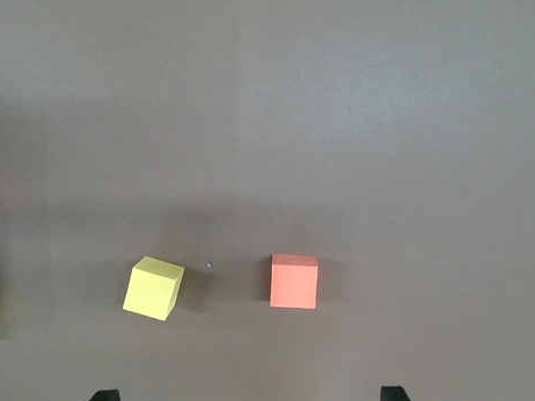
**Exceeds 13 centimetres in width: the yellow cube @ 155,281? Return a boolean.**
false

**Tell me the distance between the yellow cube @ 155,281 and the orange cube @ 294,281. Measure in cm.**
roughly 18.6 centimetres

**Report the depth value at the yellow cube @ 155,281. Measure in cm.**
59.0 centimetres.

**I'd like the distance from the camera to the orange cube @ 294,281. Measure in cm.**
Around 59.0 centimetres.

